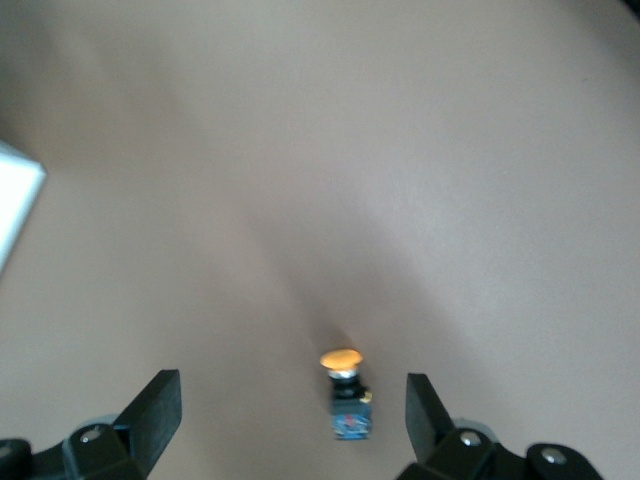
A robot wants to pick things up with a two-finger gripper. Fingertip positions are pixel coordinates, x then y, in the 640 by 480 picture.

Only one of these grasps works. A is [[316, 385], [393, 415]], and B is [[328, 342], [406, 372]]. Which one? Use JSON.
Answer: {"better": "A", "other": "slips"}

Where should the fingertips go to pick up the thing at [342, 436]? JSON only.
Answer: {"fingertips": [[324, 392], [379, 387]]}

